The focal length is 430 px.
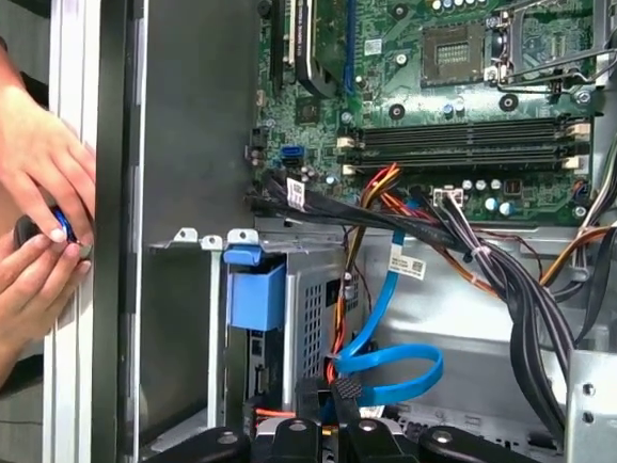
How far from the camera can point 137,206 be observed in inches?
8.51

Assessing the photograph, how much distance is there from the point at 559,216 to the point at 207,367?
25.9cm

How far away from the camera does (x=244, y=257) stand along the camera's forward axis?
0.648 feet

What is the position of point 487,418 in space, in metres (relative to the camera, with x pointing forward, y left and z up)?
(0.305, -0.129, -0.135)

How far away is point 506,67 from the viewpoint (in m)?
0.28

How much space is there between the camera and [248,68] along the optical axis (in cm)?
34.8

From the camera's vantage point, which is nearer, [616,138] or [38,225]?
[616,138]

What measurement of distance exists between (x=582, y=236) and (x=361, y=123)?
166mm

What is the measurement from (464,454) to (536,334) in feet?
0.39

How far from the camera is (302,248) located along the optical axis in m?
0.23

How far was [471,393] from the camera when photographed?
31.0 cm

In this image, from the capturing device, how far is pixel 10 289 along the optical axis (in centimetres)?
40.4

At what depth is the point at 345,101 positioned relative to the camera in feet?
1.09

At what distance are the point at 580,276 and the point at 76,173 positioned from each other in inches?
17.55

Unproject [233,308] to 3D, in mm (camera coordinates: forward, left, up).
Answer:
(205, 37, -38)

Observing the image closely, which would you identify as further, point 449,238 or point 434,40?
point 434,40

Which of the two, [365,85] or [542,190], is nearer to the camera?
[542,190]
